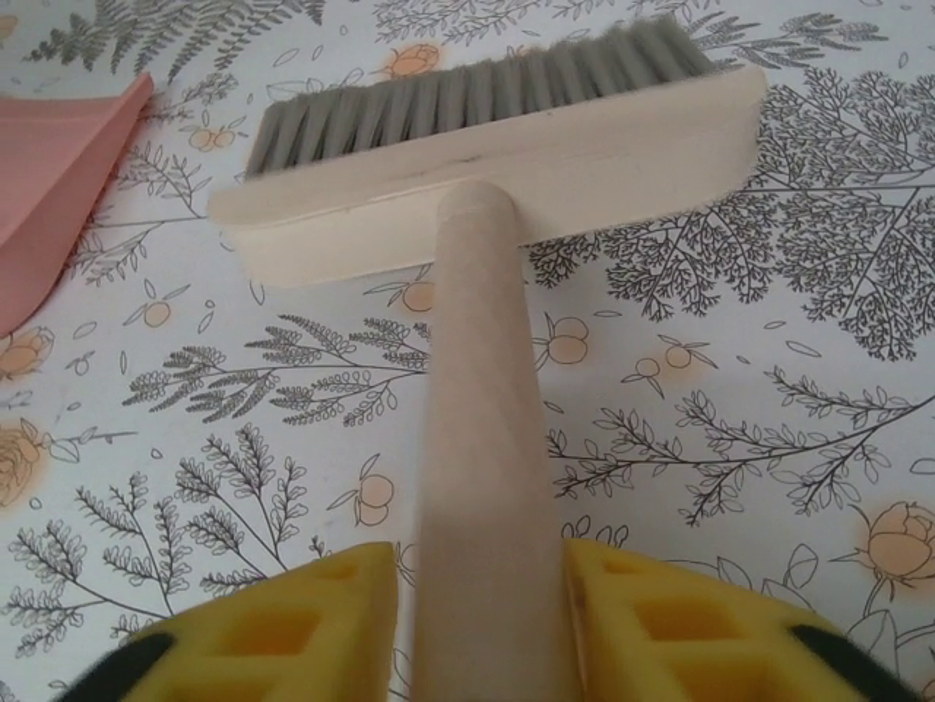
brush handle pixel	<490, 438>
